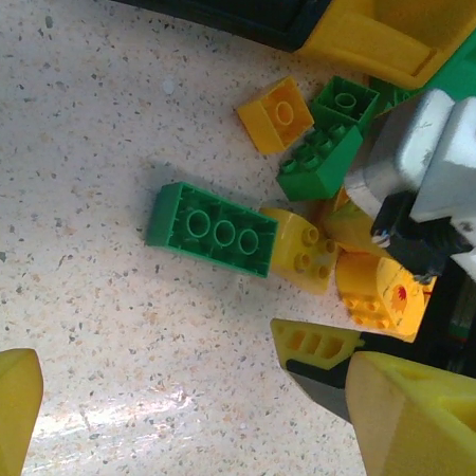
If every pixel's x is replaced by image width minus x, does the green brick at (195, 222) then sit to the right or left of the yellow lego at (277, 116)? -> right
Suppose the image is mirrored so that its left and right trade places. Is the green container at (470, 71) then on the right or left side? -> left
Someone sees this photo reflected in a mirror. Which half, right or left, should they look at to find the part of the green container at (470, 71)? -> left
